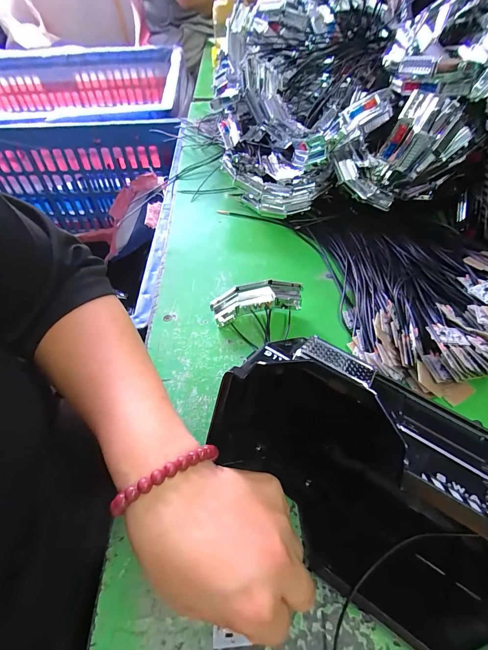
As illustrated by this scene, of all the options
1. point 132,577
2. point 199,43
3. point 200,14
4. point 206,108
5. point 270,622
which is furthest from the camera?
point 199,43

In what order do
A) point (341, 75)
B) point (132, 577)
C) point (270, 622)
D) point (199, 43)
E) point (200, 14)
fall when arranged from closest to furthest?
point (270, 622) < point (132, 577) < point (341, 75) < point (200, 14) < point (199, 43)

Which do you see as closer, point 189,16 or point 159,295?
point 159,295

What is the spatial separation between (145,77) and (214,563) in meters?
1.628

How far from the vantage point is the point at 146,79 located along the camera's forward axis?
4.279 ft

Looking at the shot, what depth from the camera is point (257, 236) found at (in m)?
0.455

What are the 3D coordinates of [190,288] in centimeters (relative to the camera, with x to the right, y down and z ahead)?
(-6.5, -4.5, 39.8)

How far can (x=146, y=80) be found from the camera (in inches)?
51.45

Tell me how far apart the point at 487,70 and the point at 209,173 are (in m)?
0.382

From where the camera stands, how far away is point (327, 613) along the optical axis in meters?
0.213

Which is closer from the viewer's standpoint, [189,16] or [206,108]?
[206,108]

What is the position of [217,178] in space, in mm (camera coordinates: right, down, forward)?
(-45, -248, 551)

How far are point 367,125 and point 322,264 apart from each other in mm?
162

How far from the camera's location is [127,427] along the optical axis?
20.2 centimetres

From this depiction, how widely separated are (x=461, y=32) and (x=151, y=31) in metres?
1.458

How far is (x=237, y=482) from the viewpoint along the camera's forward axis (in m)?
0.193

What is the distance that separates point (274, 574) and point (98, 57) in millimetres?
1710

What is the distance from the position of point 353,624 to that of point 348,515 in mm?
61

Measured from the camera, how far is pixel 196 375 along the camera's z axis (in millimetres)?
323

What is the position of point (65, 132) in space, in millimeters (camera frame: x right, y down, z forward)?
(-450, -485, 820)

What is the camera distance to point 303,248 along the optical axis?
44.1 centimetres

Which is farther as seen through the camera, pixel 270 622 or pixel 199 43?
pixel 199 43

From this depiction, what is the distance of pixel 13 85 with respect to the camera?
4.232 feet
